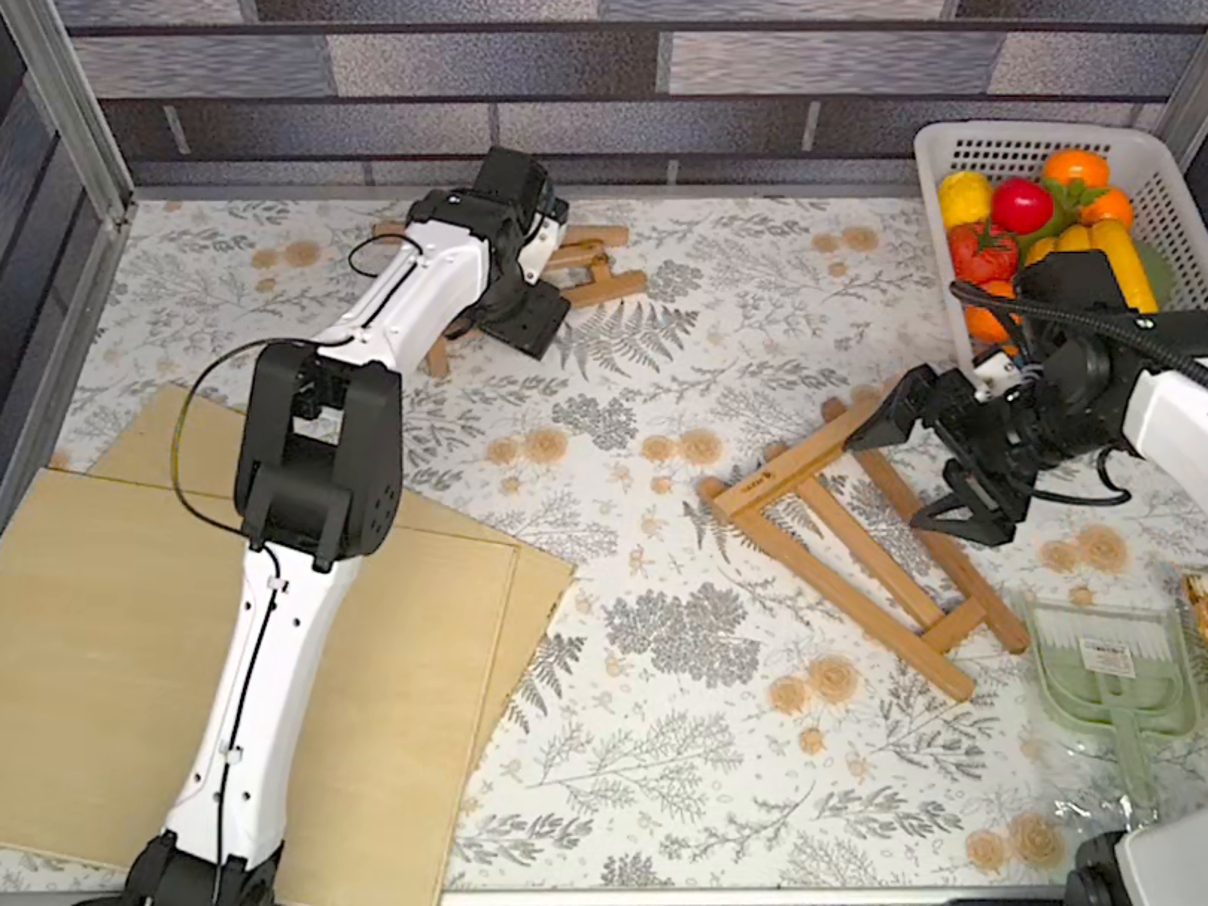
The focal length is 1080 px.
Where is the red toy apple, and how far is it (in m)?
(1022, 206), 1.090 m
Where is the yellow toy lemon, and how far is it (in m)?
(964, 200), 1.140 m
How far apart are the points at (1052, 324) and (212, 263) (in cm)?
85.1
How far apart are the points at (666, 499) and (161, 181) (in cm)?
71.0
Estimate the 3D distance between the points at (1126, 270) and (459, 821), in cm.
75.1
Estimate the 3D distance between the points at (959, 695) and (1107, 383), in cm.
34.8
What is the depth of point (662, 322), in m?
1.125
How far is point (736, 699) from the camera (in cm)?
87.8
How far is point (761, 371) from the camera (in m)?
1.084
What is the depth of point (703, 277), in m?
1.163
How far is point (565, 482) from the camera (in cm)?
100.2
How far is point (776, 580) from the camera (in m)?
0.939
